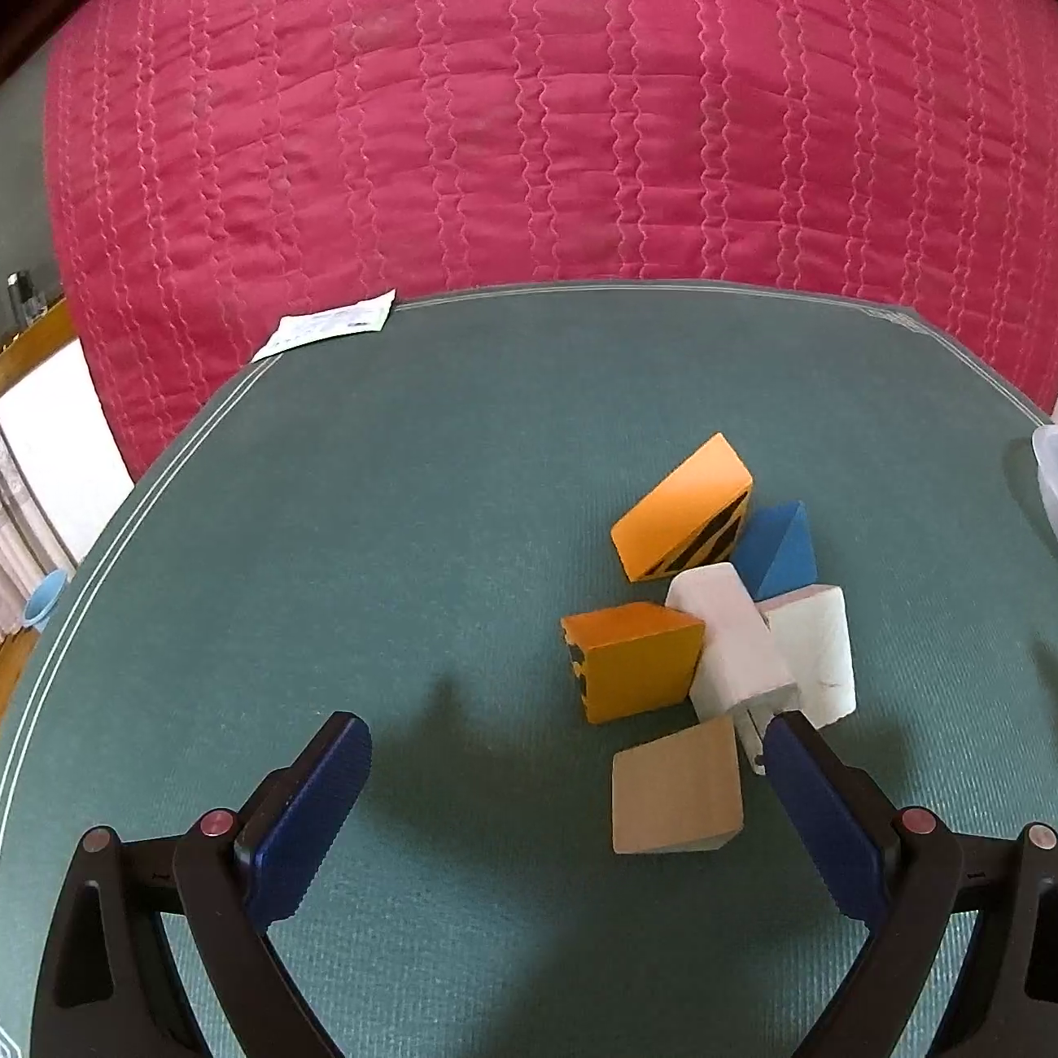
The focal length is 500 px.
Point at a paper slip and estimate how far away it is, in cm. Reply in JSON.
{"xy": [356, 317], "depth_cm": 42.7}
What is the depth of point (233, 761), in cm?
13.3
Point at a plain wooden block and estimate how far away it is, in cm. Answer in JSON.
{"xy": [678, 798], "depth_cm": 11.2}
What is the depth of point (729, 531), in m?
0.170
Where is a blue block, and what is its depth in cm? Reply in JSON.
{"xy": [772, 560], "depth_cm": 14.8}
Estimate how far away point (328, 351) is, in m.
0.380
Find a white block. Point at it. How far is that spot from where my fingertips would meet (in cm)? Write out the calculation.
Where the fingertips would meet: at (570, 701), depth ≈ 13.1 cm
White block: at (741, 677), depth ≈ 12.0 cm
Forward = object depth − fingertip depth = 12.0 − 13.1 = -1.1 cm
Right of the fingertips ≈ 4.3 cm
Down from the fingertips ≈ -0.8 cm
Straight-line distance = √(forward² + right² + down²) = √((-1.1)² + 4.3² + (-0.8)²) = 4.5 cm
